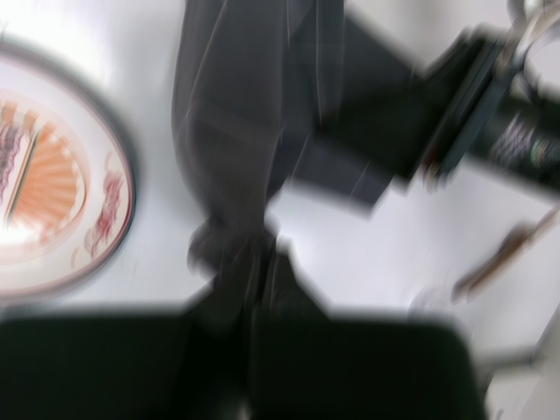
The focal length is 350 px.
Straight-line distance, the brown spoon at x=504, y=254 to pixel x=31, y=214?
614 millimeters.

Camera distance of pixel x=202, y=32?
230 millimeters.

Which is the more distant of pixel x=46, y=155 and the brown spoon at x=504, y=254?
The brown spoon at x=504, y=254.

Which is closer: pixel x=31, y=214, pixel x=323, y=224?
Pixel x=31, y=214.

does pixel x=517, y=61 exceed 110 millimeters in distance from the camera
Yes.

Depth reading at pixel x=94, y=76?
255 millimeters.

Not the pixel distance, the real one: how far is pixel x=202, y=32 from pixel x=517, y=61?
195 millimeters.

